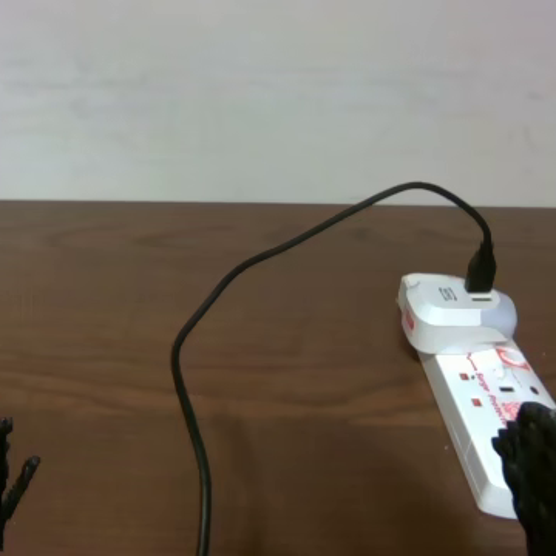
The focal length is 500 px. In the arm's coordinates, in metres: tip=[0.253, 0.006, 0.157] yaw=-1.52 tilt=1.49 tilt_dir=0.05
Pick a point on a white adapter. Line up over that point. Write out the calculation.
White adapter: at (459, 323)
Where the gripper would land: below the picture
Gap right in the picture ~ 0.134 m
Gap up in the picture ~ 0.200 m
Picture right, in the arm's axes = (cos(yaw), sin(yaw)) = (cos(-1.52), sin(-1.52)) = (0.051, -0.999)
Picture up, in the arm's axes = (-sin(yaw), cos(yaw)) = (0.999, 0.051)
Move = gap right * picture right + gap up * picture up = 0.134 * (0.051, -0.999) + 0.200 * (0.999, 0.051) = (0.207, -0.124) m
New position = tip + move = (0.253, 0.006) + (0.207, -0.124) = (0.460, -0.118) m
Length of the move = sqrt(0.207**2 + (-0.124)**2) = 0.241 m
Lined up to begin with (within 0.02 m)? 0.241 >= 0.02, so no
